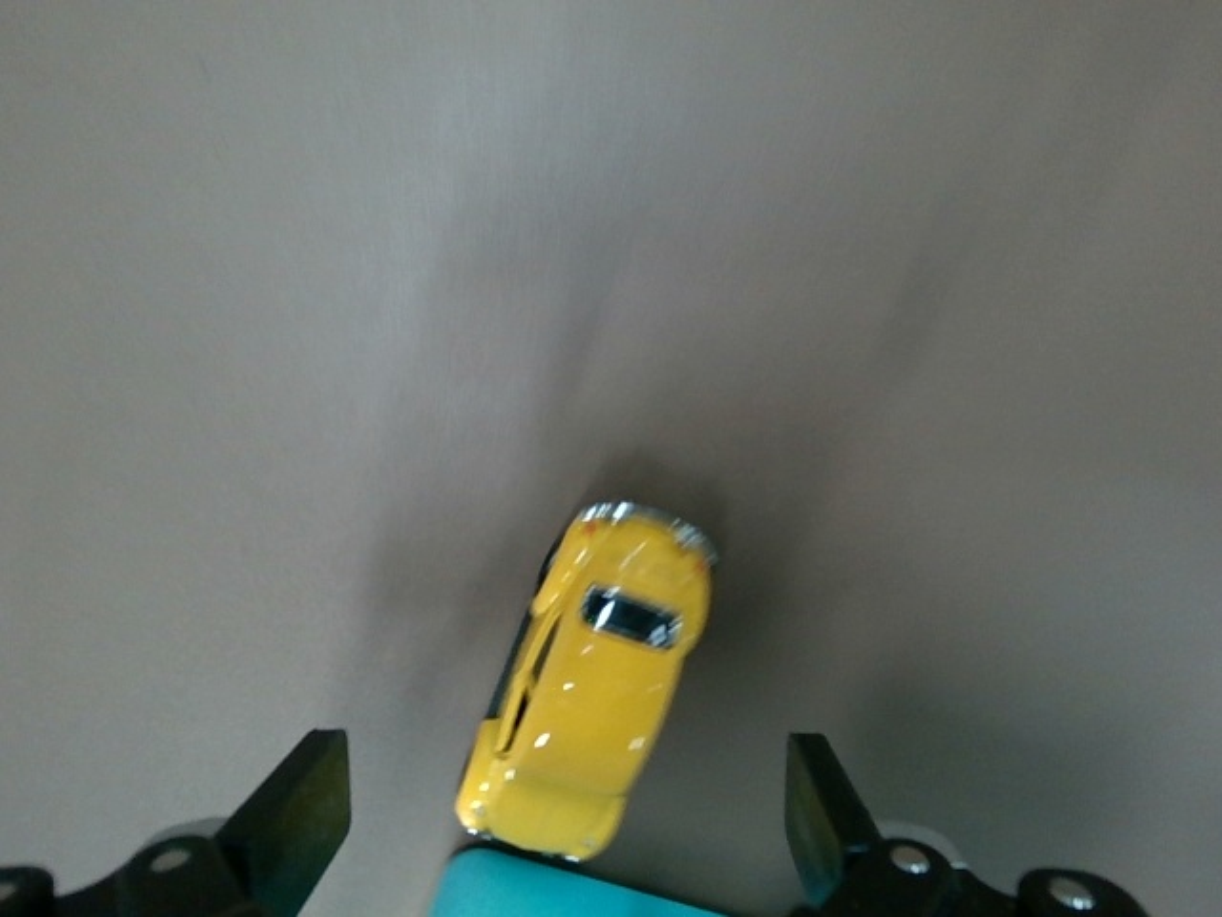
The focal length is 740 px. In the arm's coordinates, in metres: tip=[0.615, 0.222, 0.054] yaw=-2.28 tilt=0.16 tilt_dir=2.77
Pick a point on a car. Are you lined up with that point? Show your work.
Car: at (617, 612)
Where the gripper would land: (570, 707)
Gap right in the picture ≈ 0.012 m
Gap up in the picture ≈ 0.023 m
Picture right, in the arm's axes = (cos(yaw), sin(yaw)) = (cos(-2.28), sin(-2.28)) = (-0.651, -0.759)
Picture up, in the arm's axes = (-sin(yaw), cos(yaw)) = (0.759, -0.651)
Move = gap right · picture right + gap up · picture up = 0.012 · (-0.651, -0.759) + 0.023 · (0.759, -0.651) = (0.010, -0.024) m
Target = tip + move = (0.615, 0.222) + (0.010, -0.024) = (0.625, 0.198) m
Length of the move = √(0.010² + (-0.024)²) = 0.026 m
Lined up (within 0.02 m)? 0.026 ≥ 0.02, so no
